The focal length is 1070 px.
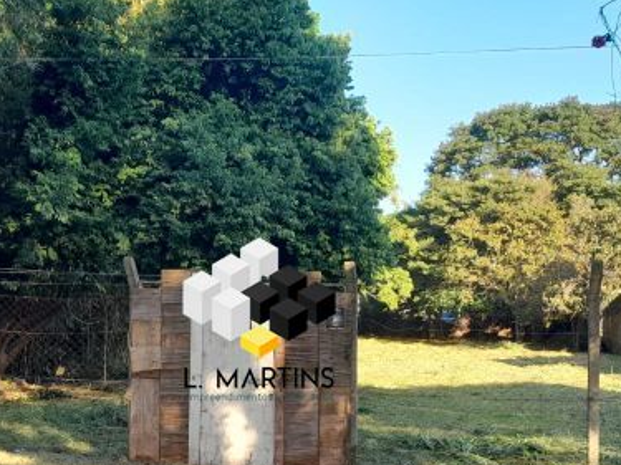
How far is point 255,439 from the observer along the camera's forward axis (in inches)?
406

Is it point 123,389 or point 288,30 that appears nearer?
point 123,389

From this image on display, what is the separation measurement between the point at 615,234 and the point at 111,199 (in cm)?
3167

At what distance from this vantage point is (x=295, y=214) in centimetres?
2026

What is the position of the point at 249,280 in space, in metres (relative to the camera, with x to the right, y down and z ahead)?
(-0.61, 0.48, 10.65)

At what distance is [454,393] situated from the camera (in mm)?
22940

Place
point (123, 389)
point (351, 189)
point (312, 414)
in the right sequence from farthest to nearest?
point (351, 189), point (123, 389), point (312, 414)

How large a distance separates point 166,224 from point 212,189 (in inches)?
40.0

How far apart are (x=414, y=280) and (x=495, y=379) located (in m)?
22.2

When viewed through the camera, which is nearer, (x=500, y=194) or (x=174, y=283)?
(x=174, y=283)

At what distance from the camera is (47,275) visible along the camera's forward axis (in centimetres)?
1668

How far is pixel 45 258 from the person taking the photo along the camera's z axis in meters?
18.4

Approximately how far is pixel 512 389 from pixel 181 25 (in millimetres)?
10740

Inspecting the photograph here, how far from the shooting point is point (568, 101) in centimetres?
5024

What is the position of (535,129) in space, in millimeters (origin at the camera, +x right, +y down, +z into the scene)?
(10222, -4619, 49801)

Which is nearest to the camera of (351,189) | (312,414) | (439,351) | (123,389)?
(312,414)

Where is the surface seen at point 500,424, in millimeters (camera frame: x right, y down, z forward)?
(2932, 2962, 16443)

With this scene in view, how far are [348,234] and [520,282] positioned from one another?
2600cm

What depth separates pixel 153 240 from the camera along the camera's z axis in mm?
18830

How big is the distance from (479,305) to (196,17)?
2913 centimetres

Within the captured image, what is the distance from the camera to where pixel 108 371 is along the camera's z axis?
17.5 metres

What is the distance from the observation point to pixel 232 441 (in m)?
10.3

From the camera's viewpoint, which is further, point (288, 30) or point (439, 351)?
point (439, 351)
